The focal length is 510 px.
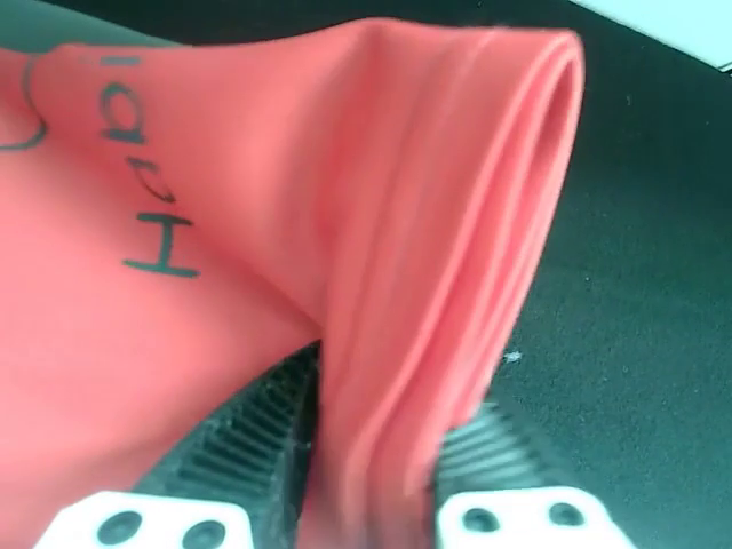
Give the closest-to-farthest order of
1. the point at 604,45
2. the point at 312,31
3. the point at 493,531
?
the point at 493,531, the point at 312,31, the point at 604,45

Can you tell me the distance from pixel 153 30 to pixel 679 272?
0.952 ft

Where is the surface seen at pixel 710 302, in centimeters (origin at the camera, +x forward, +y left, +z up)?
(30.1, -19.3, -1.6)

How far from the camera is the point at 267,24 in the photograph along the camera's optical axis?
0.711 feet

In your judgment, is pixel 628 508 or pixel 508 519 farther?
pixel 628 508

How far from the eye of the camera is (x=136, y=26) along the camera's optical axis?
0.643ft

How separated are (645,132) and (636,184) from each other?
34 mm

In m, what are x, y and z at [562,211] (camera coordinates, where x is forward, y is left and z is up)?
(0.267, -0.095, 0.033)

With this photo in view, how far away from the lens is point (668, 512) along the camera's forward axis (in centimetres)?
26.8

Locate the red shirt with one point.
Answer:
[229, 229]

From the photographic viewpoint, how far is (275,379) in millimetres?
112

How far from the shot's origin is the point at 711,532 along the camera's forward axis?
0.278 meters

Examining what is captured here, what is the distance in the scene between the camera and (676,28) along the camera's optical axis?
305mm

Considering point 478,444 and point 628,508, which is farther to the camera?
point 628,508

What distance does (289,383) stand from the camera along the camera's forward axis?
11.1 cm

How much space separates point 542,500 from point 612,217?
9.30 inches

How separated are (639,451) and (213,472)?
0.249 metres

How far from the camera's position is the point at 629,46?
0.989ft
